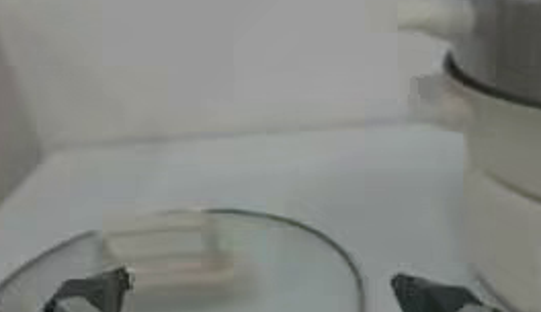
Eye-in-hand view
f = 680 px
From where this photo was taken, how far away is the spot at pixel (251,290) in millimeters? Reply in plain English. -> Looks like 502 mm.
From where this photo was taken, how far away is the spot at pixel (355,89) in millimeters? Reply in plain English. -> Looks like 788 mm.
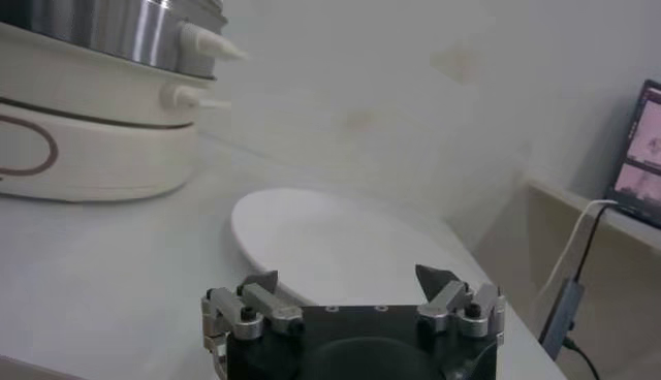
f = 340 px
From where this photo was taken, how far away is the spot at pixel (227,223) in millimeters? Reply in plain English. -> Looks like 413 mm.
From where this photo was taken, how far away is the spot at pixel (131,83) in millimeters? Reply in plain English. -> Looks like 313 mm.
